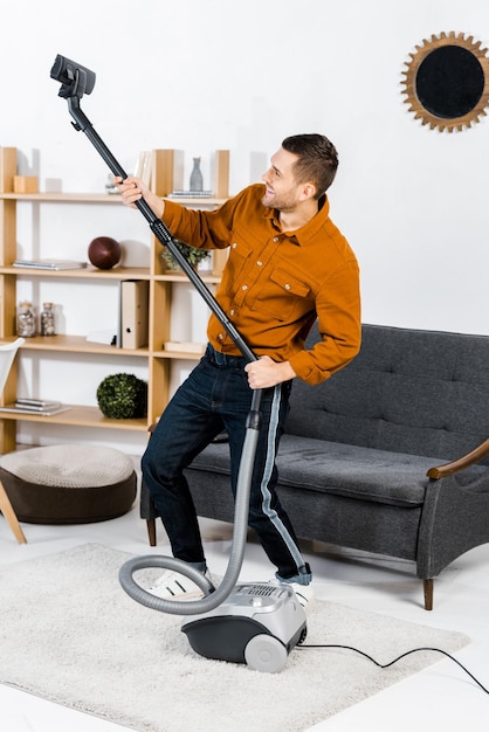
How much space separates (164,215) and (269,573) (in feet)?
4.43

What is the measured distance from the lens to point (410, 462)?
3.92m

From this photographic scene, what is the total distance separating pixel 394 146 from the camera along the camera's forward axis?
4871mm

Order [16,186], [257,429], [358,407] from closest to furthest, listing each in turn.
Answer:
[257,429], [358,407], [16,186]

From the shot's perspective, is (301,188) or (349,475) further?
(349,475)

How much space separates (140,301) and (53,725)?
9.74 ft

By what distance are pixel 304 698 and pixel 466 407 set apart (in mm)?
1595

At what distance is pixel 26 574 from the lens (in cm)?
362

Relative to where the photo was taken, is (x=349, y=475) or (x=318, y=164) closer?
(x=318, y=164)

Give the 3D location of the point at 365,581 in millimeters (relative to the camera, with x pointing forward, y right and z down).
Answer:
(3725, 403, 719)

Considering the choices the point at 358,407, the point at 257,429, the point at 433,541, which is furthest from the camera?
the point at 358,407

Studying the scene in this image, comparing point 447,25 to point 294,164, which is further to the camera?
point 447,25

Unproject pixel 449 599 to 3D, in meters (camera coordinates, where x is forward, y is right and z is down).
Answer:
(3.57, 0.66, 0.74)

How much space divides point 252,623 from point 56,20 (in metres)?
3.64

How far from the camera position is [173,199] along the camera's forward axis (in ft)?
17.0

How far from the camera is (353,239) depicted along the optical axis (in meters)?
5.04

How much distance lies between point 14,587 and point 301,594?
0.91 meters

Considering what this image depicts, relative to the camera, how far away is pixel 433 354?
4145 mm

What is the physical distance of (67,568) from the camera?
3688mm

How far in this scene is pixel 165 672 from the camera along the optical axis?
287 centimetres

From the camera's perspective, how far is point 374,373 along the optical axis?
13.9 ft

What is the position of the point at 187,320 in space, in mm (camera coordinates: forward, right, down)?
(5465, -277, -220)

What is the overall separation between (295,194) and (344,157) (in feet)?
6.90
